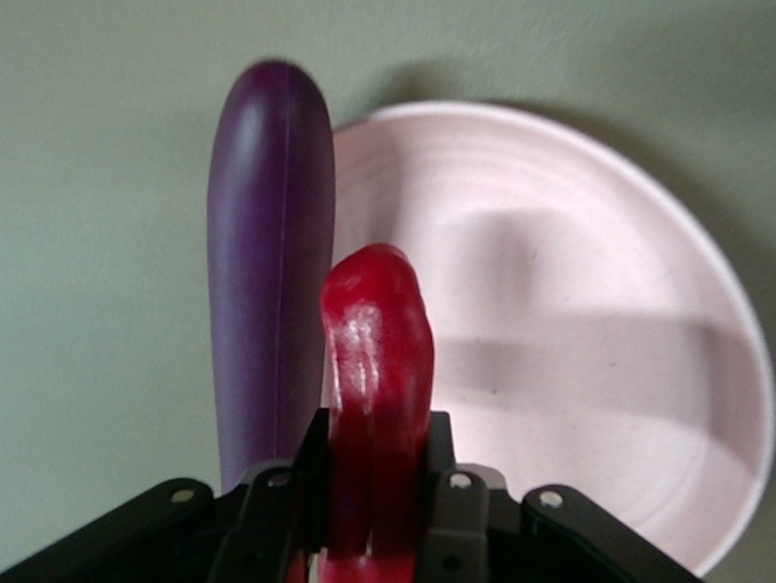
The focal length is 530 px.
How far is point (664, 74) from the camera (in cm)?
15.2
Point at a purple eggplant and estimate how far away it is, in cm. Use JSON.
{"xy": [267, 269], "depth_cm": 15.3}
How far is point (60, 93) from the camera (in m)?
0.260
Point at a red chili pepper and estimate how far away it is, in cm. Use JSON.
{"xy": [374, 352], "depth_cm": 12.7}
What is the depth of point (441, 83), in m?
0.180
